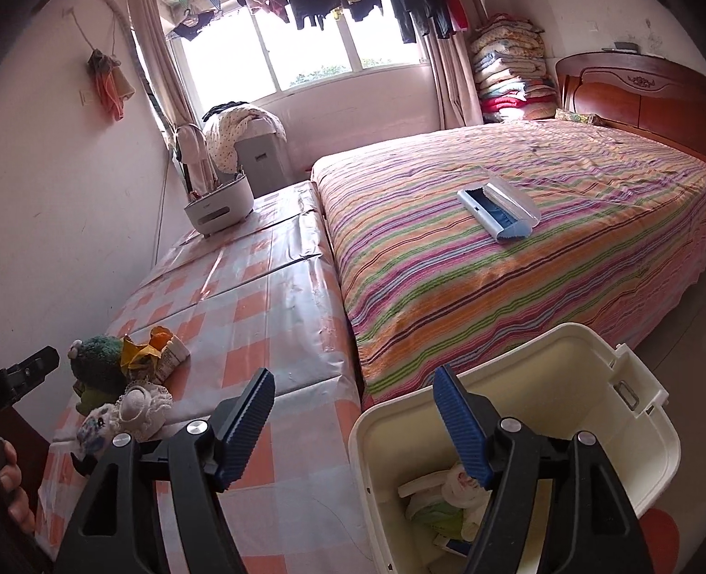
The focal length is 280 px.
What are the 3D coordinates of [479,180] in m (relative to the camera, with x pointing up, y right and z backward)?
(0.216, 0.252, -0.500)

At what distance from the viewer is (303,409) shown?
0.687 feet

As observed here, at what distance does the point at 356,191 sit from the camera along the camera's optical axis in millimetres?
654

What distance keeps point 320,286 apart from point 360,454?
232 mm

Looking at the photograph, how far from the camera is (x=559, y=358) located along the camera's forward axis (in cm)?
19.0

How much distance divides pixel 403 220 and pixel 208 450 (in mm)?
417

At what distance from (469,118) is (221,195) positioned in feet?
8.067

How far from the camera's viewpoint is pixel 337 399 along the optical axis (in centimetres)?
21.0

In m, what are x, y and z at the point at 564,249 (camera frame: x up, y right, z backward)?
(0.049, 0.263, -0.279)

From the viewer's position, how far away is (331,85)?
2.146m

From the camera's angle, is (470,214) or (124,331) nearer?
(470,214)

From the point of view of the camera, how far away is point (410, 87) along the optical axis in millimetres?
2229

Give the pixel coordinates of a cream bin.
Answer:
(631, 444)

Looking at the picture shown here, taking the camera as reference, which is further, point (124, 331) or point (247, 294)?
point (124, 331)

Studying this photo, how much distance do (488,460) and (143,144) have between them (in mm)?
1674

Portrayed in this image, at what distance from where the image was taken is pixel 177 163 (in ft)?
4.448

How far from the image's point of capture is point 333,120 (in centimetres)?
231.9

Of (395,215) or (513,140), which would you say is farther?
(513,140)
